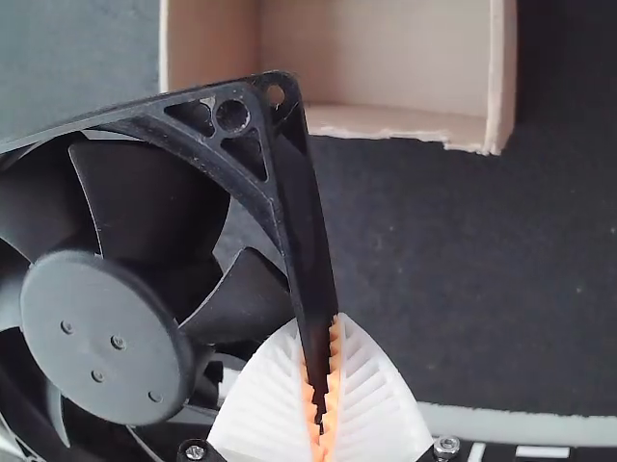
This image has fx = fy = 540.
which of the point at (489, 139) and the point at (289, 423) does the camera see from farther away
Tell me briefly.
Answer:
The point at (489, 139) is the more distant one.
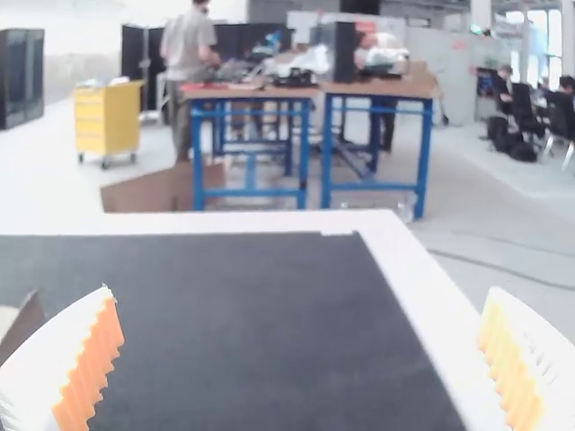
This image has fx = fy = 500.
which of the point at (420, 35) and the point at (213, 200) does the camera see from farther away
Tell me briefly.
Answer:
The point at (420, 35) is the more distant one.
